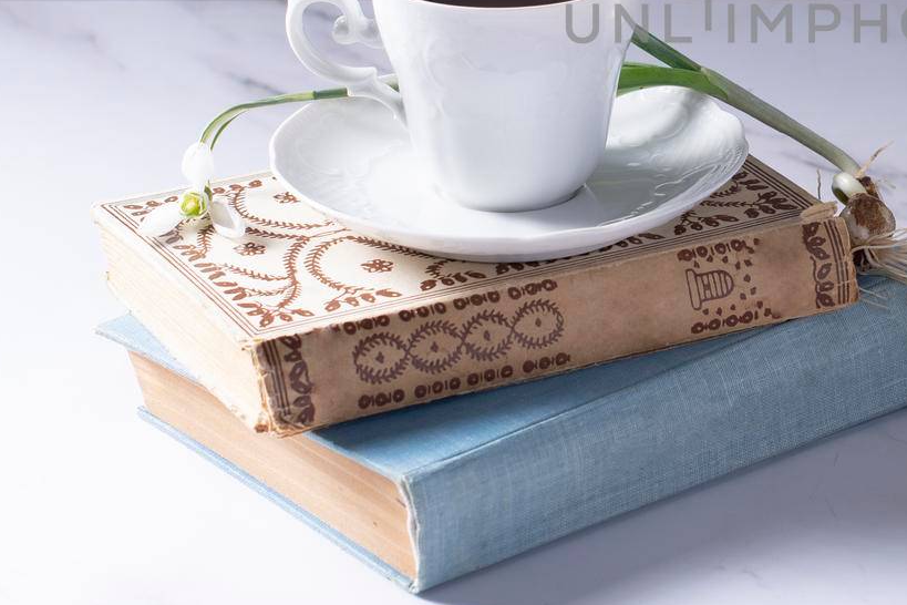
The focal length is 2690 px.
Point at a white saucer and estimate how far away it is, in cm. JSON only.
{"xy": [595, 217], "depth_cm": 71.3}
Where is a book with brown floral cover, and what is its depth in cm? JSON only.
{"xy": [453, 317], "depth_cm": 67.8}
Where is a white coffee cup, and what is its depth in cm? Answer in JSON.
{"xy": [488, 60], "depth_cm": 69.1}
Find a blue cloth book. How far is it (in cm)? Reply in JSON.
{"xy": [567, 436], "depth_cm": 67.9}
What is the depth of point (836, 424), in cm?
73.0
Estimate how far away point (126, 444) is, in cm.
72.6
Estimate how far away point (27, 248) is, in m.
0.835
